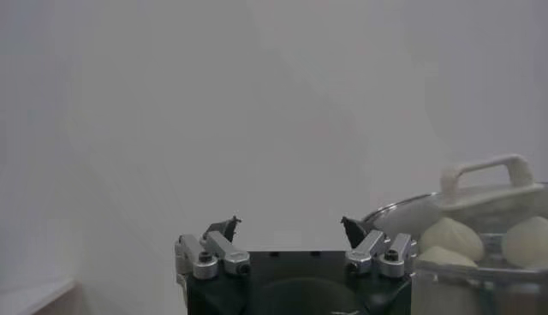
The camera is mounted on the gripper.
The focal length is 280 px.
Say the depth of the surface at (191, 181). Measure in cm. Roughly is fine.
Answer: In this image, the depth of the surface at (191, 181) is roughly 64 centimeters.
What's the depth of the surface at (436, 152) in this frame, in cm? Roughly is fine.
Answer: From where the picture was taken, the surface at (436, 152) is about 66 centimeters away.
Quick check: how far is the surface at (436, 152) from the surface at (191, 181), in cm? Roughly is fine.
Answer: The real-world distance between the surface at (436, 152) and the surface at (191, 181) is approximately 58 centimeters.
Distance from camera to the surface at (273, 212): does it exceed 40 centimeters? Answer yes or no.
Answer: yes
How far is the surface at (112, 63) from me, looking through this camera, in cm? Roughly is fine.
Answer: Relative to the camera, the surface at (112, 63) sits at a depth of 63 centimeters.
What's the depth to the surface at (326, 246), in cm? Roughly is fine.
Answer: The surface at (326, 246) appears at a camera distance of 65 centimeters.
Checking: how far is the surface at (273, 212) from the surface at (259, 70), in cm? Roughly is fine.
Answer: The surface at (259, 70) lies at a distance from the surface at (273, 212) of about 33 centimeters.
